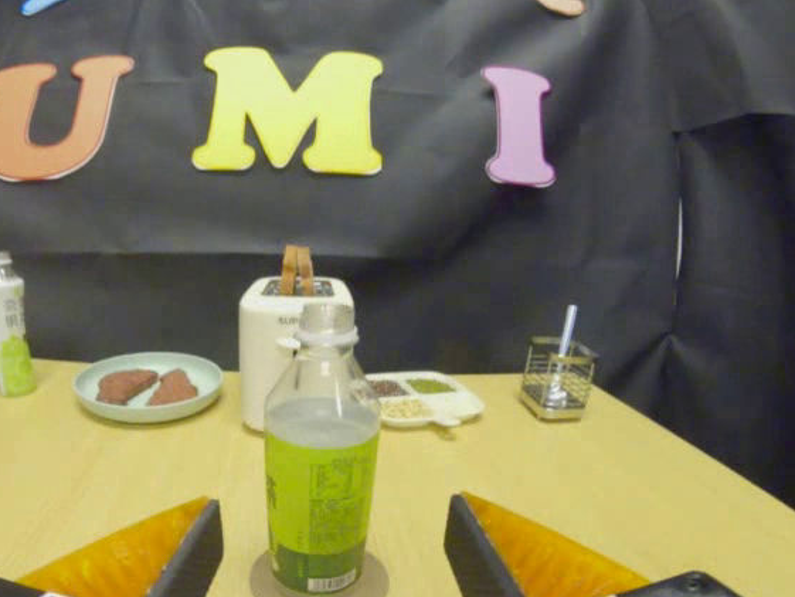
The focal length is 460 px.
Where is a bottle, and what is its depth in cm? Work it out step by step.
Location: (322, 417)
Edge pixels: (265, 453), (376, 453)
Size in pixels = 376 - 265 = 111 px
Physical size: about 5.5 cm
Distance from the camera = focal length * physical size / size in pixels = 460 * 5.5 / 111 = 22.8 cm
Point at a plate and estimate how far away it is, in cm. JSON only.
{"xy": [145, 360], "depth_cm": 64.5}
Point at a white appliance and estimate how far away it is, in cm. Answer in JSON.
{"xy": [265, 311], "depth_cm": 45.2}
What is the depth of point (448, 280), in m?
0.790
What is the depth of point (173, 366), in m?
0.656
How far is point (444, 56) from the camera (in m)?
0.699
